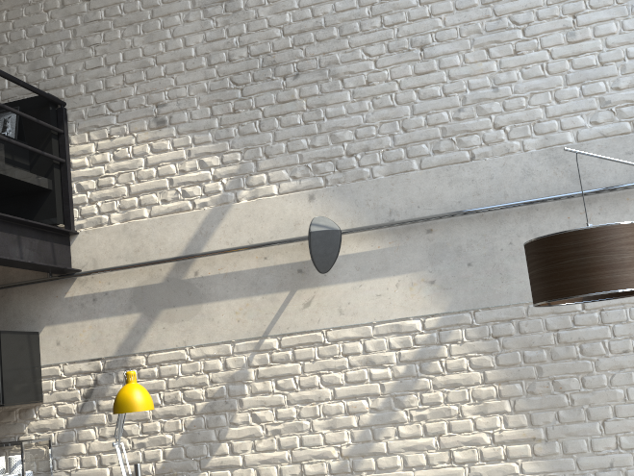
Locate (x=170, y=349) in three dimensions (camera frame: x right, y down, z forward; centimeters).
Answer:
(-84, 64, 490)

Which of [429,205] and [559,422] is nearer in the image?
[559,422]

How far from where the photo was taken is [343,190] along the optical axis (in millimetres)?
4728

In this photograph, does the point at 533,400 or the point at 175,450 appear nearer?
the point at 533,400

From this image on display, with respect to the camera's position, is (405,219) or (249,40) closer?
(405,219)

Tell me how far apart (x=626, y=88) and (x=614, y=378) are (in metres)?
1.48

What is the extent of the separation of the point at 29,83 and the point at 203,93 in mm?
1214

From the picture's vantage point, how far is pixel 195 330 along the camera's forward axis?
486cm

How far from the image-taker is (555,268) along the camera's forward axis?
3457 mm

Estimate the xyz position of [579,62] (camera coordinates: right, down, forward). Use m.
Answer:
(1.37, -0.92, 4.47)

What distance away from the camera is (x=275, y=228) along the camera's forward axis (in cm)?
481

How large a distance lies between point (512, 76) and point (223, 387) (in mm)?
2322

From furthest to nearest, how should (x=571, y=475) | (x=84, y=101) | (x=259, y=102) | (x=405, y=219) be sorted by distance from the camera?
1. (x=84, y=101)
2. (x=259, y=102)
3. (x=405, y=219)
4. (x=571, y=475)

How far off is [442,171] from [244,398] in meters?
1.66

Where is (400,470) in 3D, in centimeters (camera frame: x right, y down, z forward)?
(44, 122, 446)

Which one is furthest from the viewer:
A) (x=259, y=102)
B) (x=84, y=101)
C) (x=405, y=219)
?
(x=84, y=101)

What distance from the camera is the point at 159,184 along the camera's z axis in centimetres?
504

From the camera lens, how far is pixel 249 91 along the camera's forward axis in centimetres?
496

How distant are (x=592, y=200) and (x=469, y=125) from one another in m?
0.75

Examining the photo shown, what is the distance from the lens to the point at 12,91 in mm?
5416

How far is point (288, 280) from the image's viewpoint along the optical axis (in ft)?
15.6

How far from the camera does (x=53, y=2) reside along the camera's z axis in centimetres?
541

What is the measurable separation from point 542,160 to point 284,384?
6.01 ft
